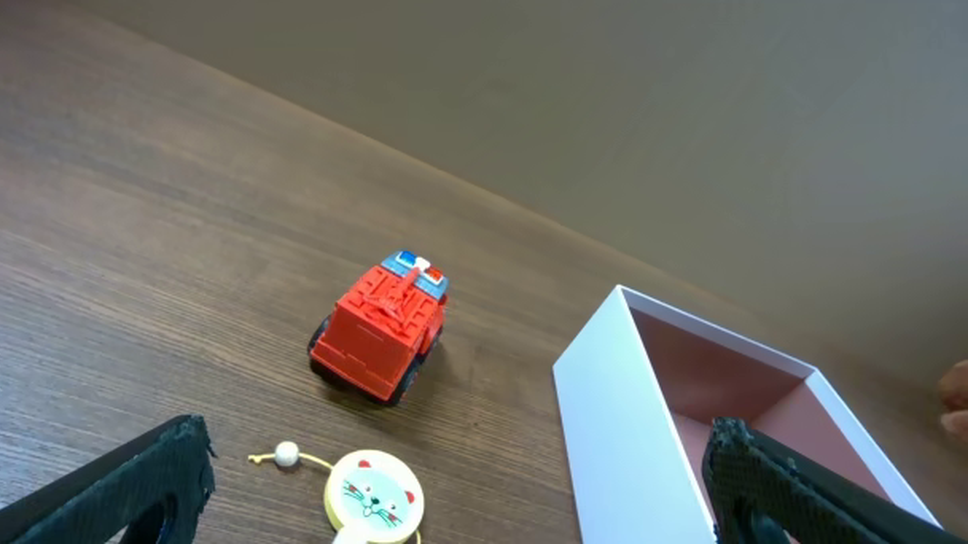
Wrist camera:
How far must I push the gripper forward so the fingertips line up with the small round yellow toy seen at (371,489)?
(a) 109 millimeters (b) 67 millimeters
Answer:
(a) 109 millimeters
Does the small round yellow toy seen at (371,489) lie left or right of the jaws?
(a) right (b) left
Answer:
(b) left
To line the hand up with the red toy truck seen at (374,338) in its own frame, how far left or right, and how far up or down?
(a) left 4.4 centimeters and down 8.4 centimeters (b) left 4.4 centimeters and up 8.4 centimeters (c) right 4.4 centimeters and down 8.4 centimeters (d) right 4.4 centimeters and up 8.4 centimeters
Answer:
(a) left 4.4 centimeters and down 8.4 centimeters
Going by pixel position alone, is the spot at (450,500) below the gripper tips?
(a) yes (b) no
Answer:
(a) yes
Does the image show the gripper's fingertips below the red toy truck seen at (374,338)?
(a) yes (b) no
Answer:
(a) yes
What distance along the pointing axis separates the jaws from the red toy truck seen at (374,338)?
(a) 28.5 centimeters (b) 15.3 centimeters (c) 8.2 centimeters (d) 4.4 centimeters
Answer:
(b) 15.3 centimeters
